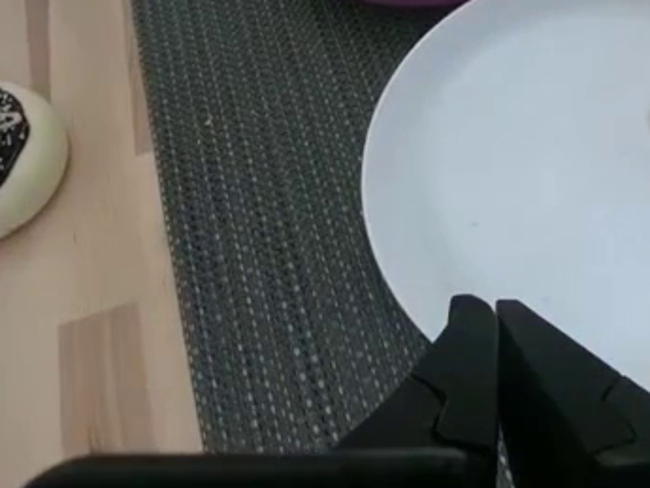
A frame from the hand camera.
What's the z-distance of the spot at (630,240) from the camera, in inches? The depth is 8.9 in.
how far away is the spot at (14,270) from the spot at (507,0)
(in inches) Best guess: 10.3 in.
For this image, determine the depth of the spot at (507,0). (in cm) The camera is 26.3 cm from the spot at (507,0).
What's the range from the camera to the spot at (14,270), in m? About 0.317 m from the camera.
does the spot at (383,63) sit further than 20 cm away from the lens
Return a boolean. True
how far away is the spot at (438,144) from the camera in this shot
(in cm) 26.2 cm or so.
